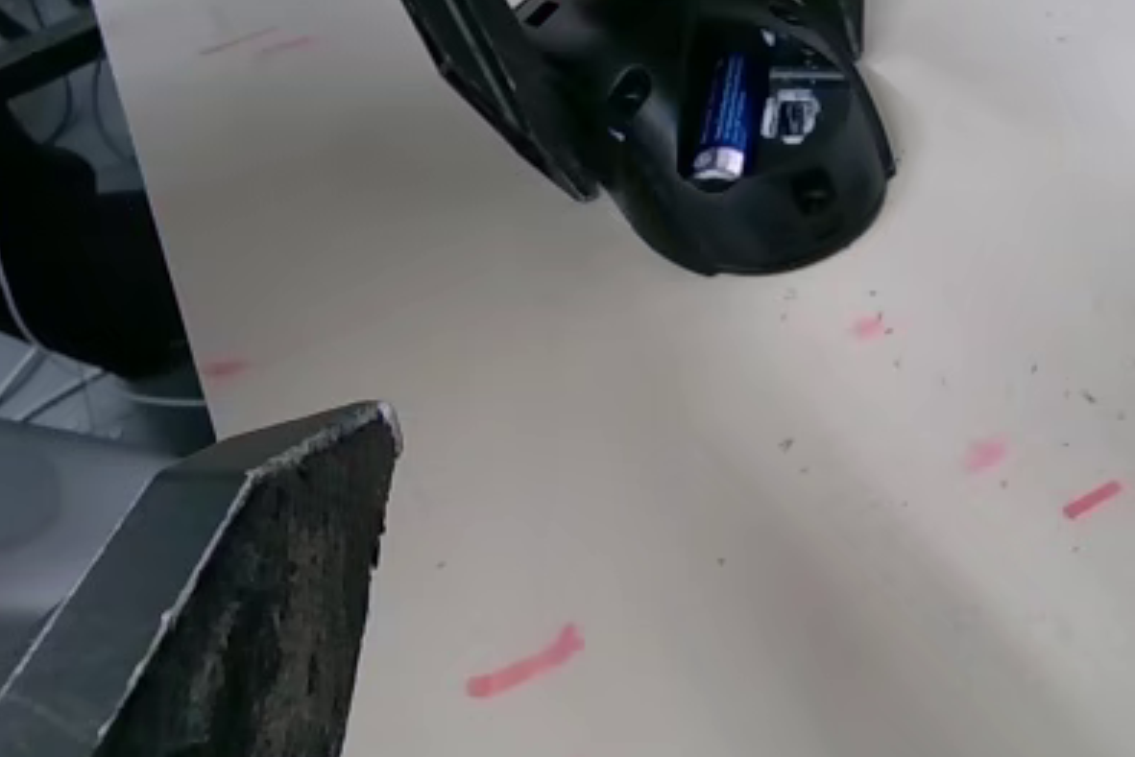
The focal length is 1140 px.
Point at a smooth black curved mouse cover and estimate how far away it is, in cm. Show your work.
Location: (730, 128)
Edges: (583, 164), (838, 37)
Apparent size = √((838 − 583)² + (164 − 37)²) = 285 px
Physical size ≈ 6.2 cm
Distance from the camera = focal length × physical size ÷ apparent size = 1140 × 6.2 ÷ 285 = 24.8 cm
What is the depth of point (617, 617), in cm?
19.1
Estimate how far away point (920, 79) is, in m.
0.268
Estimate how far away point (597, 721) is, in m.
0.180
